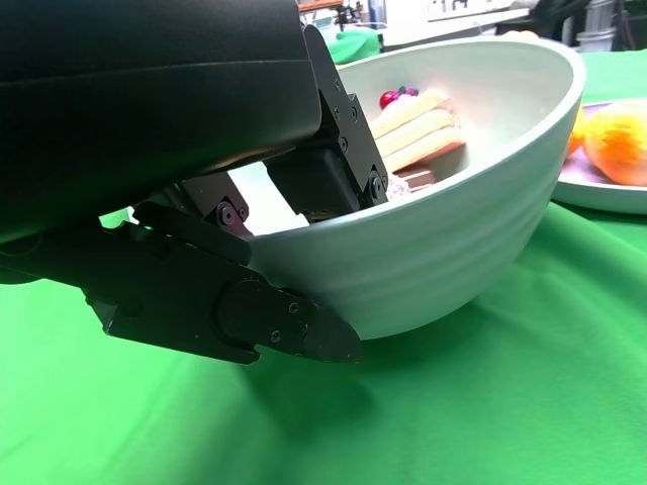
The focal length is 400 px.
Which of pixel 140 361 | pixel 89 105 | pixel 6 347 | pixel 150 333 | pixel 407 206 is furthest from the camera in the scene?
pixel 6 347

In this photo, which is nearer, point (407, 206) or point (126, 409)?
point (407, 206)

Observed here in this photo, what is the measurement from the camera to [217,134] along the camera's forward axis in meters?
0.081

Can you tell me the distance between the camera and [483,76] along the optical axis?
221mm

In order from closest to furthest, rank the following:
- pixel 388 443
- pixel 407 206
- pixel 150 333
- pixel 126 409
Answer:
pixel 150 333 → pixel 407 206 → pixel 388 443 → pixel 126 409

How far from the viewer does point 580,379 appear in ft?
0.513

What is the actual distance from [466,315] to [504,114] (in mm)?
109

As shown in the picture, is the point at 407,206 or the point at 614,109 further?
the point at 614,109

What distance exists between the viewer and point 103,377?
0.688 feet

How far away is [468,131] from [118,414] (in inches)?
9.39

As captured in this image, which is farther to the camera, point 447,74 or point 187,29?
point 447,74

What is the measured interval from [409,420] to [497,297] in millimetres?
86

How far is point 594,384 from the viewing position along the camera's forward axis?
154mm

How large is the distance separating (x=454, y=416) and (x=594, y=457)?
46 millimetres

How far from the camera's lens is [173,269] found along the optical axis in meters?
0.100

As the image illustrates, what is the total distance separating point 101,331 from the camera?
0.246m

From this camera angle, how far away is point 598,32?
2291mm

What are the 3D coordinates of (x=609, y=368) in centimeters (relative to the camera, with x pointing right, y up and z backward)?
(11.2, -5.1, -15.8)

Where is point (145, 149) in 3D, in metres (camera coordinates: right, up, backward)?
(-0.034, 0.017, -0.072)

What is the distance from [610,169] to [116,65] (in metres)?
0.291

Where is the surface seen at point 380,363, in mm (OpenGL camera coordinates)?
(23, -56, -184)

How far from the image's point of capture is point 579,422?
14.2 cm

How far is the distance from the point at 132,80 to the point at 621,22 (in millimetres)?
3050
